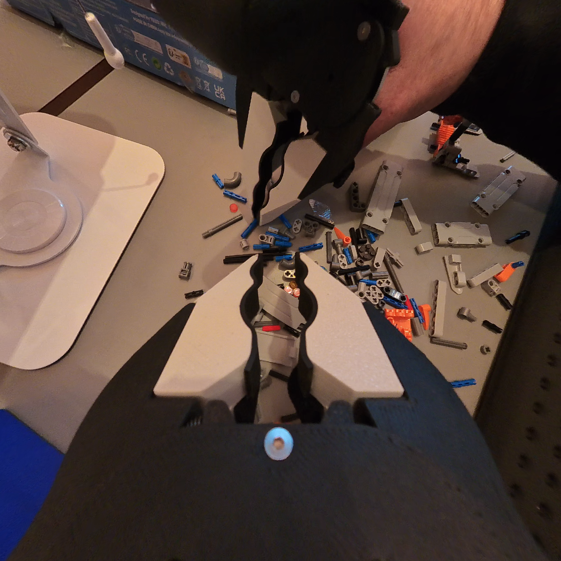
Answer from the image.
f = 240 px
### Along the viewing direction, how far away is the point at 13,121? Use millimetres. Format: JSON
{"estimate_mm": 196}

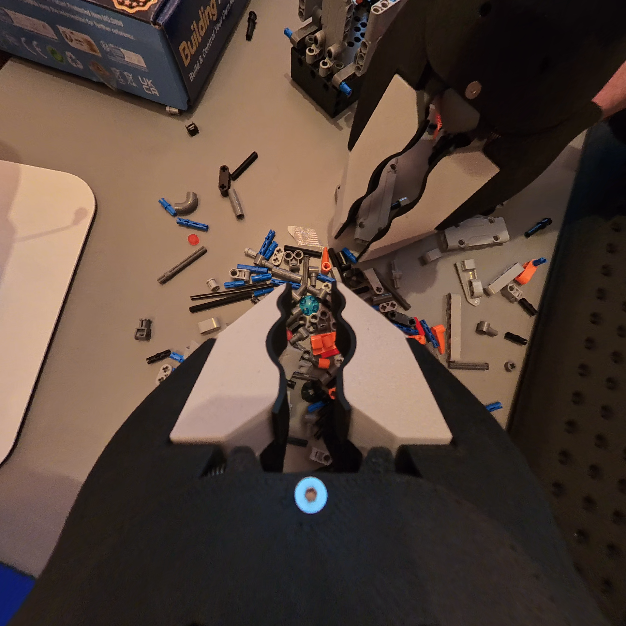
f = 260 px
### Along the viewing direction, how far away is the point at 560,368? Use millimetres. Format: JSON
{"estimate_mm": 196}

